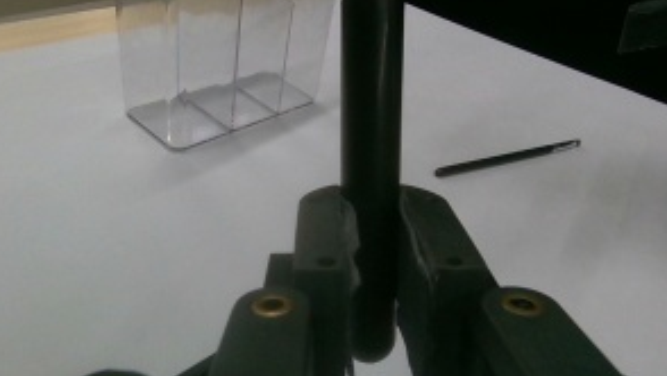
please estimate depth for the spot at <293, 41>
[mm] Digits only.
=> 314
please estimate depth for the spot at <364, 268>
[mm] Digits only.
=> 87
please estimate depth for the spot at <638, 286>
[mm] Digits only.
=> 273
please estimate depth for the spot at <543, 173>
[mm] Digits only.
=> 351
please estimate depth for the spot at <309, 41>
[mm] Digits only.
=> 327
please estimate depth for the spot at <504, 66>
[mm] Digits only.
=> 501
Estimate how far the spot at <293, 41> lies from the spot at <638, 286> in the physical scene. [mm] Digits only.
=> 247
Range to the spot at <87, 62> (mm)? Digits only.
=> 356
